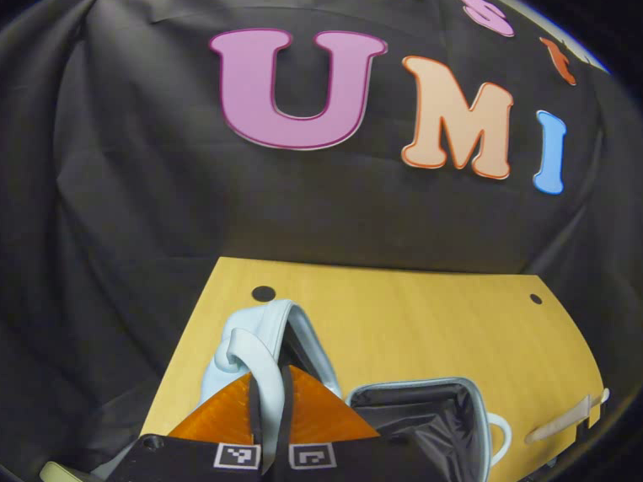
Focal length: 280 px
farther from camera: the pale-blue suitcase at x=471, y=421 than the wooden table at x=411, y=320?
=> no
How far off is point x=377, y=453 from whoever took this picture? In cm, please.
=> 5.7 cm
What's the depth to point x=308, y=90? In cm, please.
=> 43.7 cm
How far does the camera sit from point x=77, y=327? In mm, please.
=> 471 mm
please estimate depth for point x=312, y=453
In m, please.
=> 0.057 m
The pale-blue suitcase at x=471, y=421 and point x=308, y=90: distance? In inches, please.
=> 27.5 in
